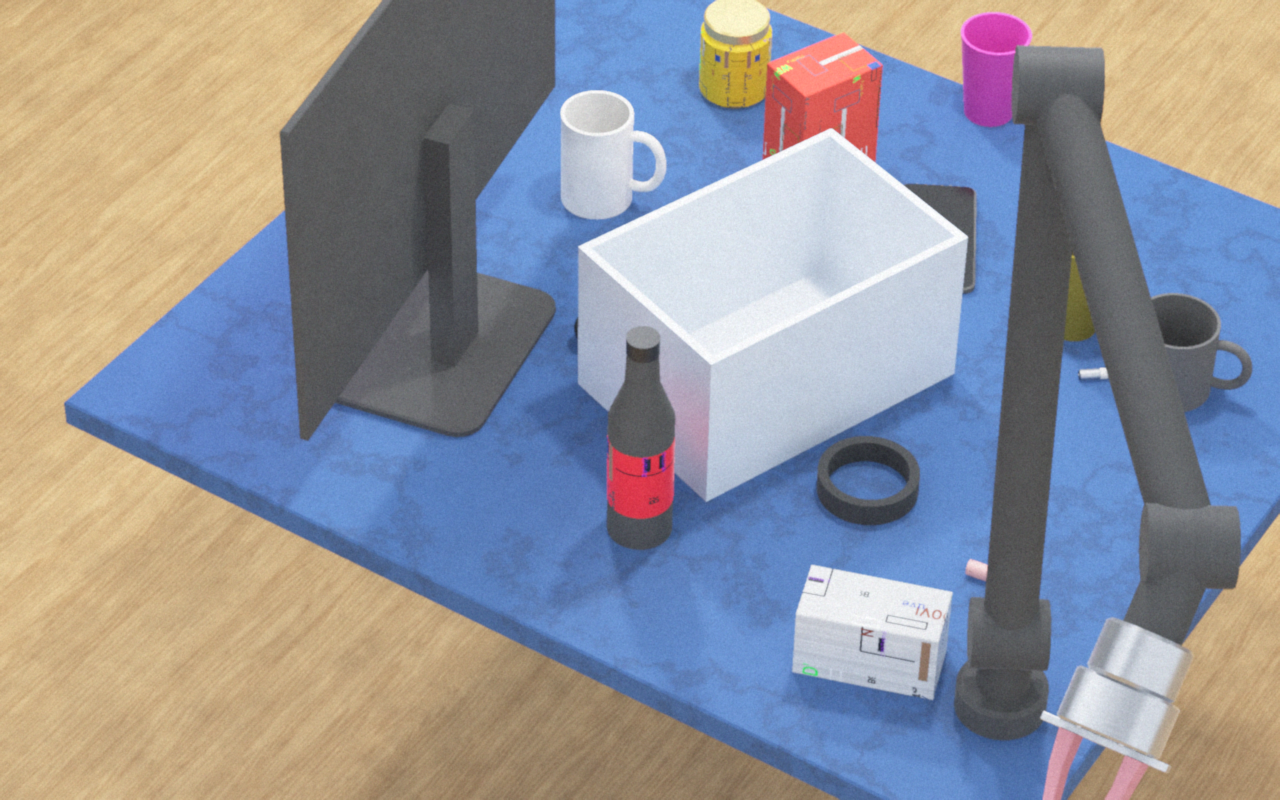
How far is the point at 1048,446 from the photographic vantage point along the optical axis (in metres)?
2.94

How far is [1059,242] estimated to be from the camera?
2.84 meters

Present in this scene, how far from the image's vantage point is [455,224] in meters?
3.32

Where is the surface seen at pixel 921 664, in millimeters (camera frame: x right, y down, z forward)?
(243, 228, 3107)

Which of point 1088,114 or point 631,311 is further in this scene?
point 631,311

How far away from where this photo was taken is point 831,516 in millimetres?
3300

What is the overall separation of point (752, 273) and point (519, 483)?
33.8 centimetres

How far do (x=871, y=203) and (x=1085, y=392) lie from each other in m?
0.27

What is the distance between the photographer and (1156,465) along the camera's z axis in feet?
8.65

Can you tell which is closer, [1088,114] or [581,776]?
[1088,114]

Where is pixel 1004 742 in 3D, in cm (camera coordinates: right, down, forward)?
(31.4, 29.5, 309.8)

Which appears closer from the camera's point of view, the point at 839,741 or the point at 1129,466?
the point at 839,741

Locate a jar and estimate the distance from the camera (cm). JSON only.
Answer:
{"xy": [735, 53], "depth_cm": 369.1}

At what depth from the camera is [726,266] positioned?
11.339ft

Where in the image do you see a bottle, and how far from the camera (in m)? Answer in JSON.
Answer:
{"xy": [640, 449], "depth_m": 3.180}

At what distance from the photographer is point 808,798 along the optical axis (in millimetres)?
3867

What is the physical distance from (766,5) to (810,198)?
4.878 feet

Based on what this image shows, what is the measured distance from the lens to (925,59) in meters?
4.84

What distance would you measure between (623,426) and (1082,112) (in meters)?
0.60
